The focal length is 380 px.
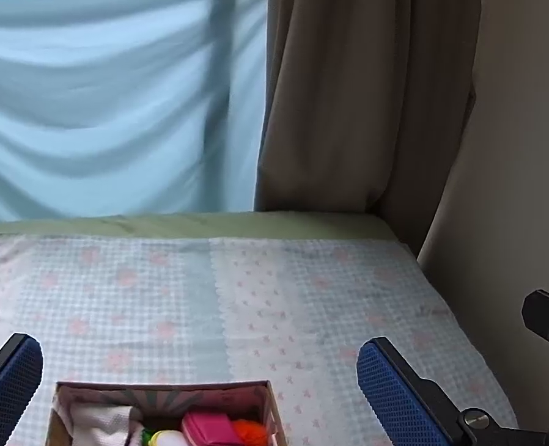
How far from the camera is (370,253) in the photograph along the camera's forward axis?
952 millimetres

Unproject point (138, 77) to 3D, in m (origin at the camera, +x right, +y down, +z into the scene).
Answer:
(-0.368, -0.416, 0.955)

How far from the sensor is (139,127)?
1.038 meters

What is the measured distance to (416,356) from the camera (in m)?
0.706

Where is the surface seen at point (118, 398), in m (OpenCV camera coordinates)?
(-0.217, 0.258, 0.472)

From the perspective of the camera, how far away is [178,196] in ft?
3.961

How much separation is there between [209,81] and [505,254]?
3.071ft

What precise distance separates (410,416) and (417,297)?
2.706 feet

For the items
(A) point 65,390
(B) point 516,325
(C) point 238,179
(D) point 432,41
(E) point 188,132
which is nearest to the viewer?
(A) point 65,390

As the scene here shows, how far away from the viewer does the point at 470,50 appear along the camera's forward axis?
33.56 inches

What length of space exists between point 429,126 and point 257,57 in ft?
1.728

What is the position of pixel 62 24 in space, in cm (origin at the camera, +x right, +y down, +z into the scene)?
(-54.9, -55.6, 80.3)

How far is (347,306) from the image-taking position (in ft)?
2.621

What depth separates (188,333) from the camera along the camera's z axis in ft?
2.221

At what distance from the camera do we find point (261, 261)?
87.2cm

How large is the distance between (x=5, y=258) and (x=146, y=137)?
1.787 ft

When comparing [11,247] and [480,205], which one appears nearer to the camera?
[11,247]

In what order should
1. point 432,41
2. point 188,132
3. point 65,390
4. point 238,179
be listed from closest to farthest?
point 65,390, point 432,41, point 188,132, point 238,179

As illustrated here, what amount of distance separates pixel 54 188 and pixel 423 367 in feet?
3.768

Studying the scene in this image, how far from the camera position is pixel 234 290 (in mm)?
789

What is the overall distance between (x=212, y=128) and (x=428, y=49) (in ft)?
2.217

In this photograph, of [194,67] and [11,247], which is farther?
[194,67]

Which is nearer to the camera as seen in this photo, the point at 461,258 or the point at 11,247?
the point at 11,247
